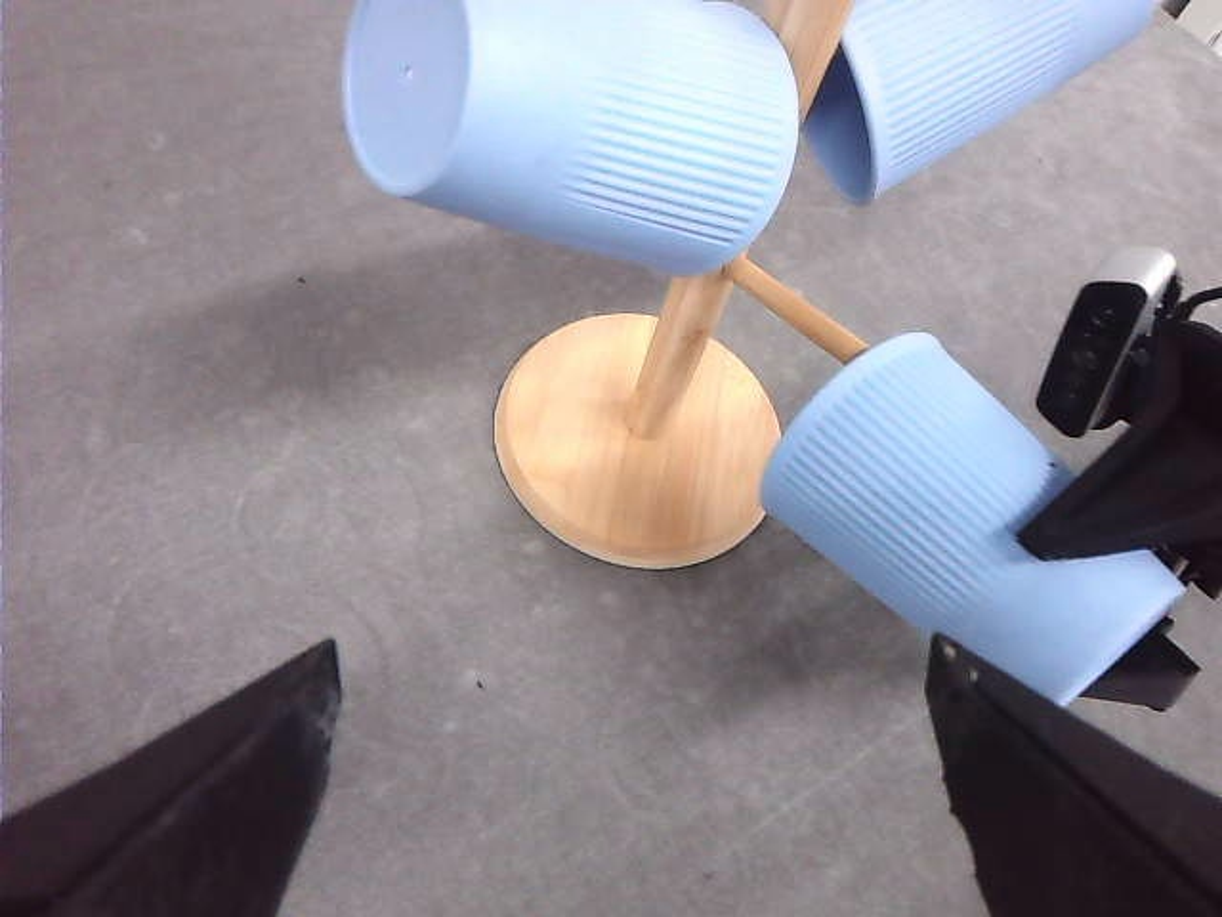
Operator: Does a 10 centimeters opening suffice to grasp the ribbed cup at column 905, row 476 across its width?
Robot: Yes
